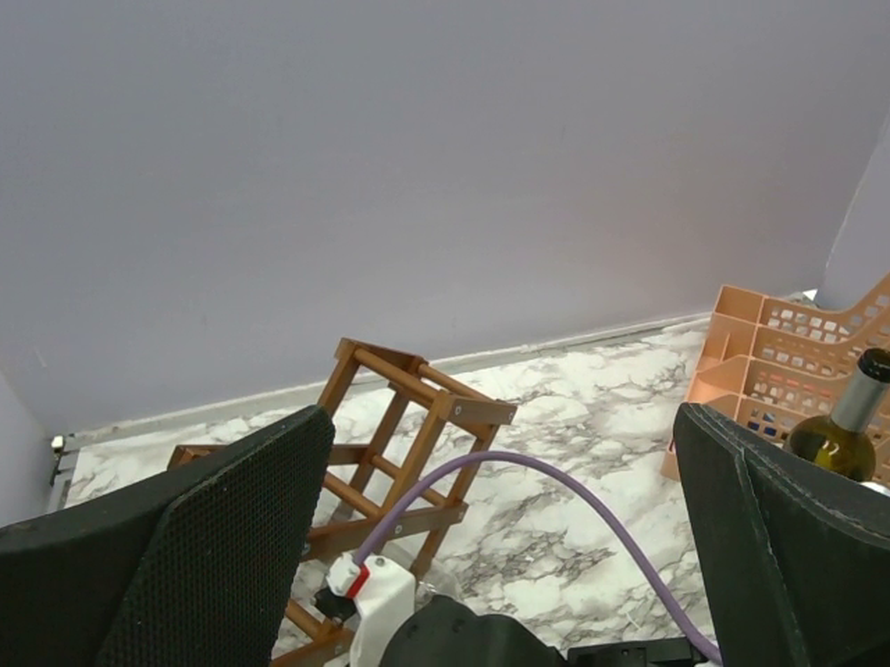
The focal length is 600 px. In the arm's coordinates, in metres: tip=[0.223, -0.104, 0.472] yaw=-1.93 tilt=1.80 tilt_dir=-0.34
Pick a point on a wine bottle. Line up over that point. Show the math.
Wine bottle: pixel (826, 438)
Going straight down, the gripper lands: below the picture
Offset right in the picture ≈ 0.269 m
Offset up in the picture ≈ 0.241 m
Picture right, in the arm's axes = (cos(yaw), sin(yaw)) = (cos(-1.93), sin(-1.93)) = (-0.352, -0.936)
Picture up, in the arm's axes = (-sin(yaw), cos(yaw)) = (0.936, -0.352)
Move = offset right × picture right + offset up × picture up = 0.269 × (-0.352, -0.936) + 0.241 × (0.936, -0.352) = (0.131, -0.337) m
Target = tip + move = (0.223, -0.104) + (0.131, -0.337) = (0.354, -0.441) m
Distance to move = √(0.131² + (-0.337)²) = 0.362 m
Lined up before moving (within 0.02 m)? 0.362 ≥ 0.02, so no
